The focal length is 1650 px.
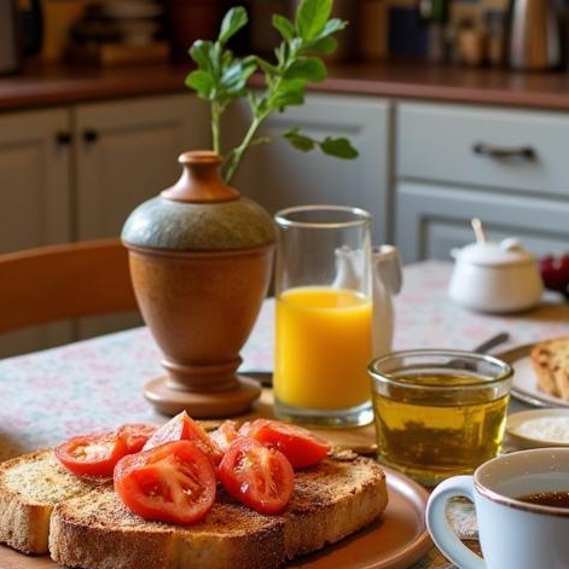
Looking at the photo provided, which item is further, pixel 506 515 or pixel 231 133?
pixel 231 133

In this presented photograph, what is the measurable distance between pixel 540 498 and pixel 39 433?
553 mm

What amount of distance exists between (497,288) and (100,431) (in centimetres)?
61

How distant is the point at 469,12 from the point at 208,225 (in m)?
2.78

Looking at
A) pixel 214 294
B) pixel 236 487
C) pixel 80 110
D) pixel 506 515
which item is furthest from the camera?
pixel 80 110

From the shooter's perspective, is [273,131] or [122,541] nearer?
[122,541]

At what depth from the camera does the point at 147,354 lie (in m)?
1.69

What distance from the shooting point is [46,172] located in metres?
3.42

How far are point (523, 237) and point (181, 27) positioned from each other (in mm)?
1240

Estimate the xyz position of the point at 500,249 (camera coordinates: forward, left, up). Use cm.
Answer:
(183, -24, 4)

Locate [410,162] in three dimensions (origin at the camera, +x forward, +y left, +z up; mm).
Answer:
(3528, -265, 258)

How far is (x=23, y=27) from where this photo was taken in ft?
12.5

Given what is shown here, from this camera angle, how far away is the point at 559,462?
39.6 inches

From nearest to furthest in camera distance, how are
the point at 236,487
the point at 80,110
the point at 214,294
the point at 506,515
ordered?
the point at 506,515
the point at 236,487
the point at 214,294
the point at 80,110

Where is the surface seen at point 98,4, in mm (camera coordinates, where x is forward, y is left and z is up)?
(4103, 461, 694)

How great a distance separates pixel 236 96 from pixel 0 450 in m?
0.37

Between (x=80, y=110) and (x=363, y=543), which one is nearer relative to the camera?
(x=363, y=543)

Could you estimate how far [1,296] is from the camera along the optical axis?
6.36 feet

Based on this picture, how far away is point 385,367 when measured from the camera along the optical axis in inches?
51.9

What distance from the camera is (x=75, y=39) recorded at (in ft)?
13.4

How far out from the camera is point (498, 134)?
3.39 metres

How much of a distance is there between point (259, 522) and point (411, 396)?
0.24m

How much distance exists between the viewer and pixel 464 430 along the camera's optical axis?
1.27m
